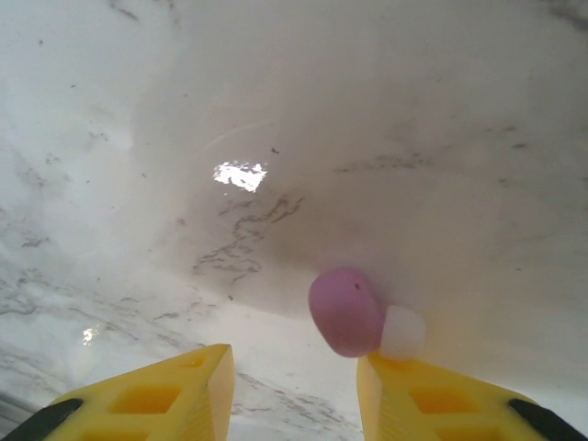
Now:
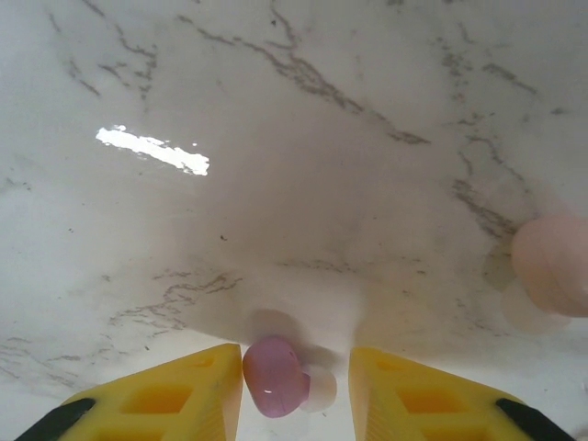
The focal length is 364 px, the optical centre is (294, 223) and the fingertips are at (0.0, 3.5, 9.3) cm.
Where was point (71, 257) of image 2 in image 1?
[149, 204]
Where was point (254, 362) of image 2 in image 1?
[320, 297]
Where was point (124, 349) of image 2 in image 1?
[211, 301]
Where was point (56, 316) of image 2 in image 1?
[151, 271]
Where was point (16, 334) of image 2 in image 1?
[127, 294]
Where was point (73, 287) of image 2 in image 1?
[158, 236]
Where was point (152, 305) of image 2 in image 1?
[225, 246]
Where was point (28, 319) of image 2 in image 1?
[132, 276]
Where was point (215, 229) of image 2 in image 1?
[265, 141]
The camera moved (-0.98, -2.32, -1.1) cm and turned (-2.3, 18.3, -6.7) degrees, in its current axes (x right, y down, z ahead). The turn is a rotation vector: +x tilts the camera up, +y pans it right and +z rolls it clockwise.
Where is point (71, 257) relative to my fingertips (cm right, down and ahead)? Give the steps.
Same point in image 1: (149, 204)
Lens distortion: small
Without the rotation = (149, 204) rotated by (2.3, -18.3, 6.7) degrees = (-7, 155)
Shift in y = 155 - 257 = -102 px
Pixels from centre = 155 - 223 = -68 px
Depth = (focal length * move down - pixels from centre * move ahead) / shift = (364 * (-2.32) - (-68) * (-1.1)) / (-102) = (-844.48 - 74.8) / (-102) = -919.28 / (-102) = 9.0 cm
Right of the camera = (x - centre x) * depth / focal length = (71 - 294) * 9.0 / 364 = -5.5 cm
Down from the camera = (y - centre y) * depth / focal length = (257 - 223) * 9.0 / 364 = 0.8 cm
Offset = (right, down, depth) - fingertips = (-5.5, 0.8, 9.0) - (0.0, 3.5, 9.3) = (-5.5, -2.7, -0.3) cm
Between the fingers? no
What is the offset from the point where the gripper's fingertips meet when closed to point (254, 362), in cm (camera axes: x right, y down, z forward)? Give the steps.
Same point in image 1: (320, 297)
Lens distortion: small
Without the rotation = (320, 297) rotated by (2.3, -18.3, 6.7) degrees = (194, 280)
Shift in y = 280 - 362 = -82 px
Pixels from centre = 280 - 223 = 57 px
Depth = (focal length * move down - pixels from centre * move ahead) / shift = (364 * (-2.32) - 57 * (-1.1)) / (-82) = (-844.48 - (-62.7)) / (-82) = -781.78 / (-82) = 9.5 cm
Right of the camera = (x - centre x) * depth / focal length = (254 - 294) * 9.5 / 364 = -1.0 cm
Down from the camera = (y - centre y) * depth / focal length = (362 - 223) * 9.5 / 364 = 3.6 cm
Offset = (right, down, depth) - fingertips = (-1.0, 3.6, 9.5) - (0.0, 3.5, 9.3) = (-1.0, 0.1, 0.2) cm
Between the fingers? yes
